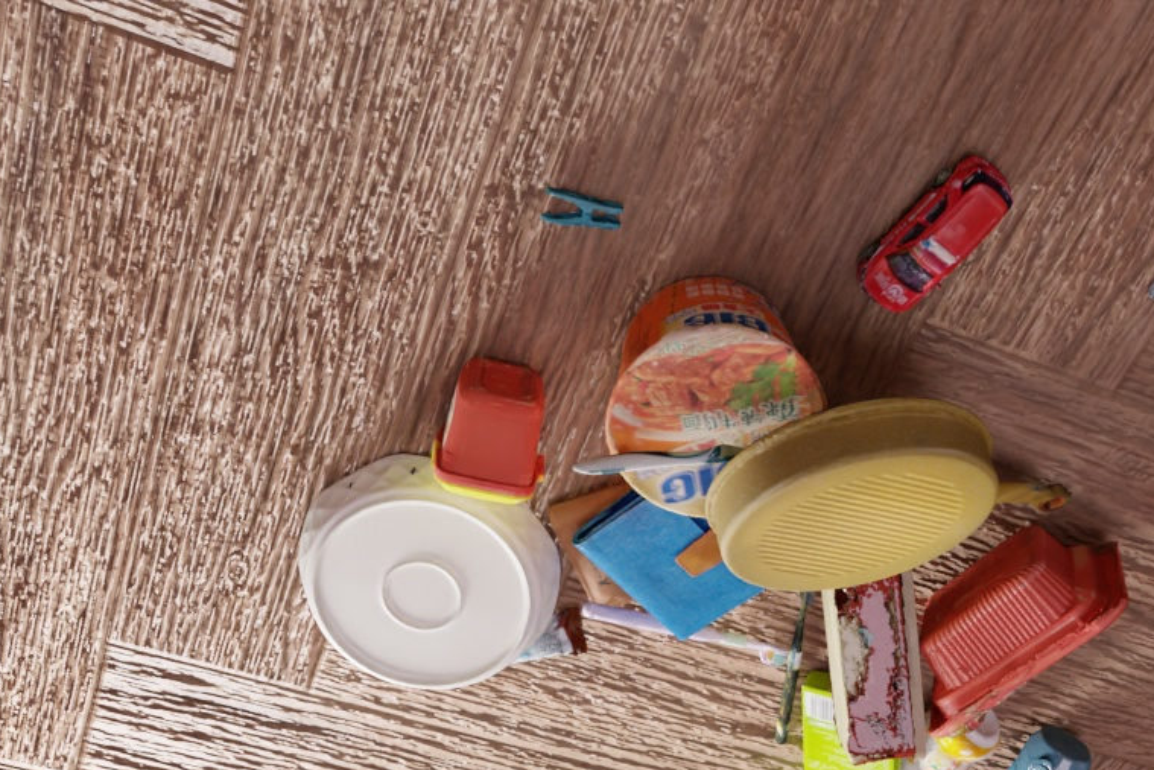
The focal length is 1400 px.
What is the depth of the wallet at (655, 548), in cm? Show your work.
Endpoints: (608, 506), (726, 613)
Physical size ≈ 12.3 cm
Size in pixels = √((726 - 608)² + (613 - 506)²) = 159 px
Depth = focal length · physical size / size in pixels = 1400 · 12.3 / 159 = 108.3 cm
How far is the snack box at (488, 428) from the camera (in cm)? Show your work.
Endpoints: (485, 356), (485, 495)
Physical size ≈ 10.0 cm
Size in pixels = 495 - 356 = 139 px
Depth = focal length · physical size / size in pixels = 1400 · 10.0 / 139 = 100.7 cm
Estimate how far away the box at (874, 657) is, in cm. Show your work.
Endpoints: (864, 583), (882, 760)
Physical size ≈ 14.2 cm
Size in pixels = √((882 - 864)² + (760 - 583)²) = 178 px
Depth = focal length · physical size / size in pixels = 1400 · 14.2 / 178 = 111.7 cm
